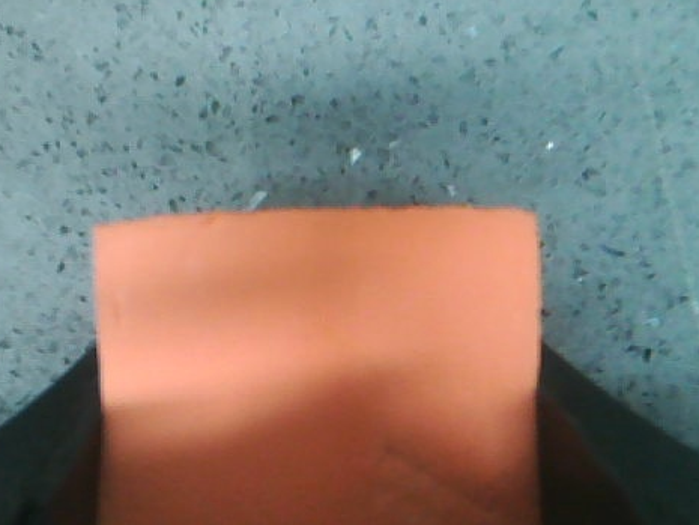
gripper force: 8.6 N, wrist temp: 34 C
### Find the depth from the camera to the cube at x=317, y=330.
About 9.1 centimeters.

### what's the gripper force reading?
The gripper force is 8.6 N.

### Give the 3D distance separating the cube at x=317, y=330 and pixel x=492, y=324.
About 2.2 centimeters.

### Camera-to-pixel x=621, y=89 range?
About 17.6 centimeters.

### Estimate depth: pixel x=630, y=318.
About 16.6 centimeters.

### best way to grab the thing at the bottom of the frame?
Grip it by its left and right sides.

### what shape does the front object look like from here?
Roughly square or rectangular, with straight edges.

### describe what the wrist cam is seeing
A close-up of a plain orange block-like object, with dark blurry shapes on either side of it, over a grey speckled surface.

